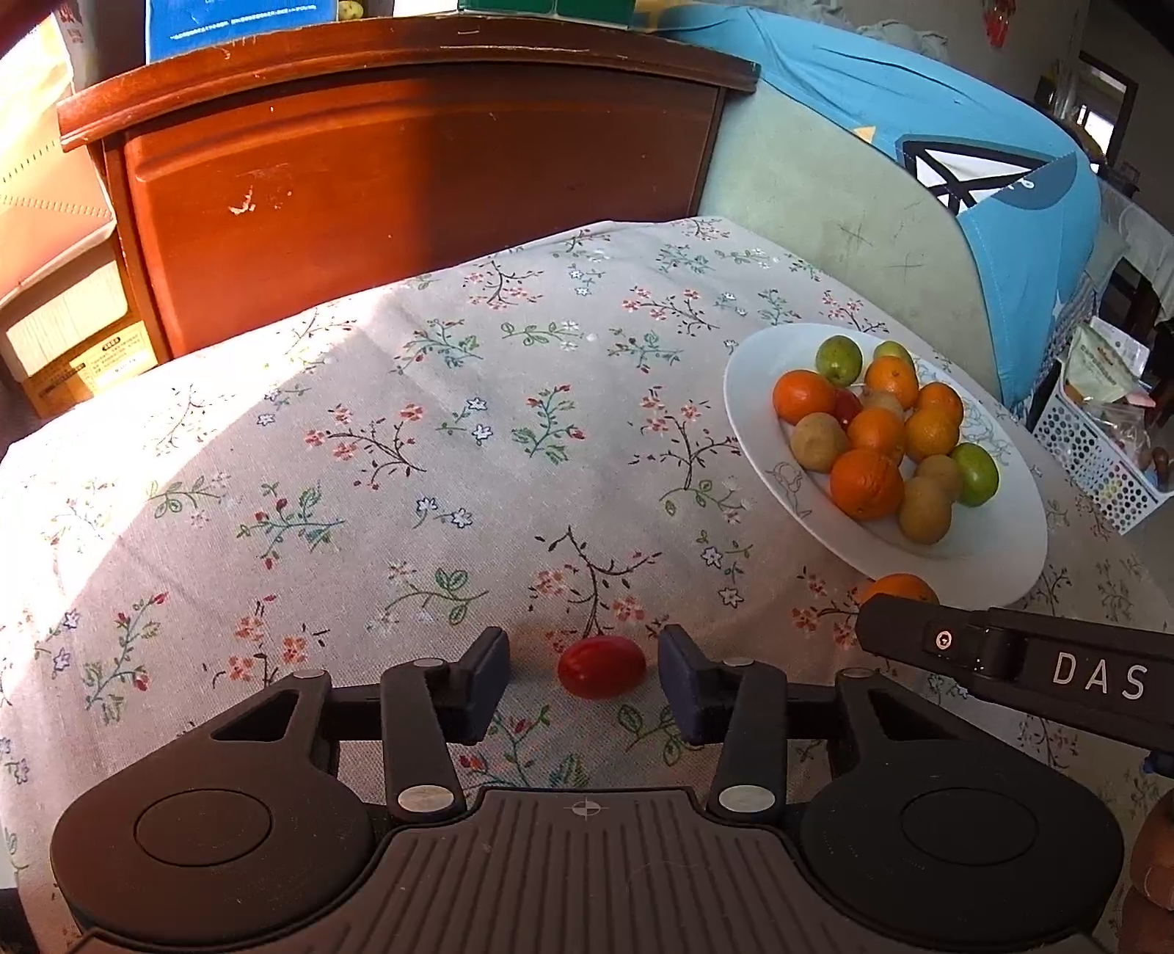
Moving the center of a region of interest from the gripped orange at [866, 485] over to the red cherry tomato at [601, 667], is the horizontal move to the right or left? left
If a line-scan sensor read this frame column by column starting from the left edge, which would it capture first, the red cherry tomato at [601, 667] or the green fruit at [837, 359]? the red cherry tomato
Which statement about distance from the camera is true: the red cherry tomato at [601, 667] is nearer or the green fruit at [837, 359] is nearer? the red cherry tomato is nearer
If this image loads line by line from the bottom up, which of the red cherry tomato at [601, 667] or the gripped orange at [866, 485] appears on screen first? the red cherry tomato
If they were exactly equal in size, which would fill more of the frame: the green fruit at [837, 359] or the red cherry tomato at [601, 667]? the red cherry tomato
